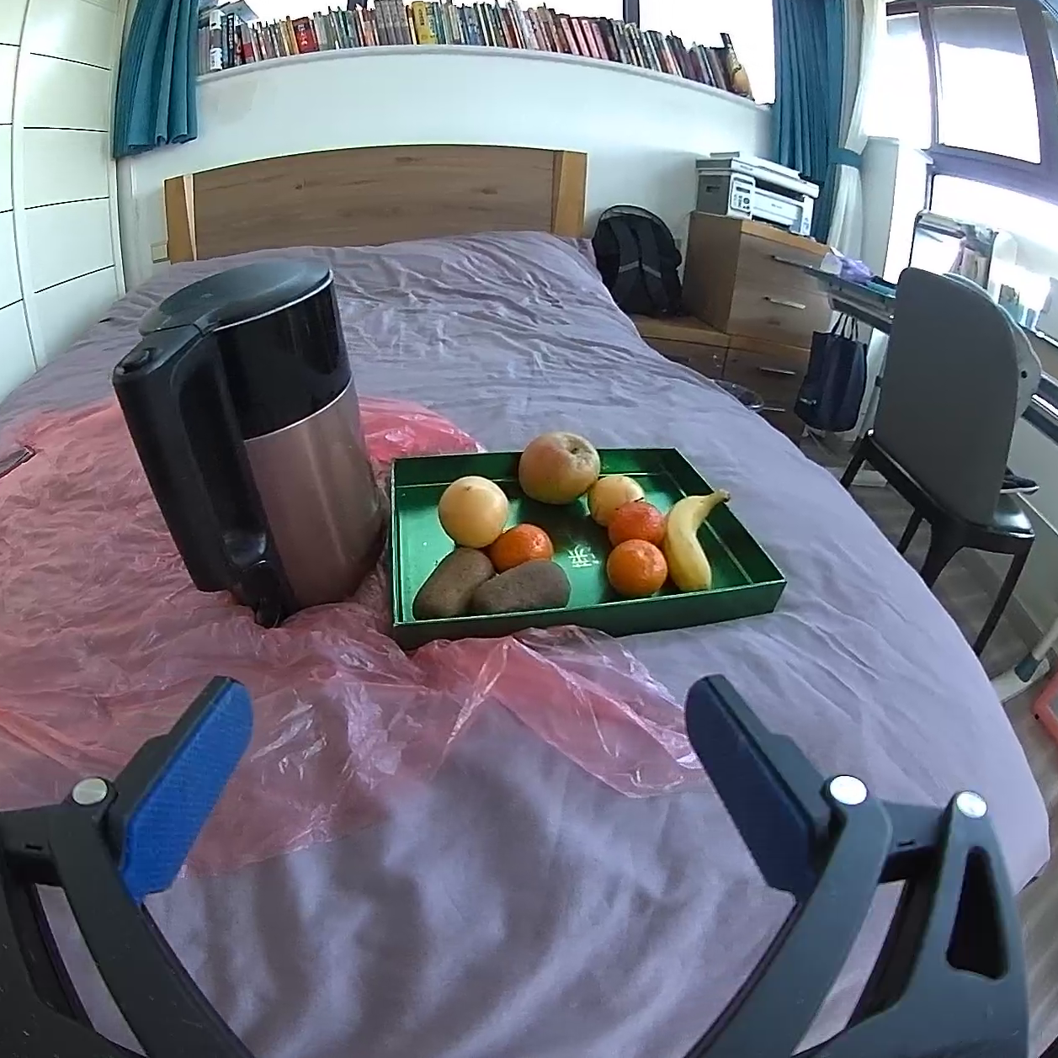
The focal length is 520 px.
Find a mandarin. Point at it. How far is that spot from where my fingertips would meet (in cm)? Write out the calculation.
Where the fingertips would meet: at (471, 671), depth ≈ 12.9 cm
Mandarin: at (524, 549), depth ≈ 36.7 cm
Forward = object depth - fingertip depth = 36.7 - 12.9 = 23.8 cm
Right of the fingertips ≈ 4.0 cm
Down from the fingertips ≈ -2.2 cm
Distance = √(forward² + right² + down²) = √(23.8² + 4.0² + (-2.2)²) = 24.2 cm
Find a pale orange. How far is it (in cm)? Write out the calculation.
Location: (471, 511)
Edges: (451, 483), (496, 539)
Size in the image = √((496 - 451)² + (539 - 483)²) = 72 px
Physical size ≈ 5.2 cm
Distance from the camera = focal length · physical size / size in the image = 520 · 5.2 / 72 = 37.6 cm
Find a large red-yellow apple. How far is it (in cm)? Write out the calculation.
Location: (557, 467)
Edges: (518, 468), (600, 468)
Size in the image = 600 - 518 = 82 px
Physical size ≈ 7.4 cm
Distance from the camera = focal length · physical size / size in the image = 520 · 7.4 / 82 = 46.9 cm
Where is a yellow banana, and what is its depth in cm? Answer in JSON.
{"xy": [687, 534], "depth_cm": 39.1}
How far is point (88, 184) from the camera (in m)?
1.178
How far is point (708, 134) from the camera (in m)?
1.410
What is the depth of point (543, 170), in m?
1.484
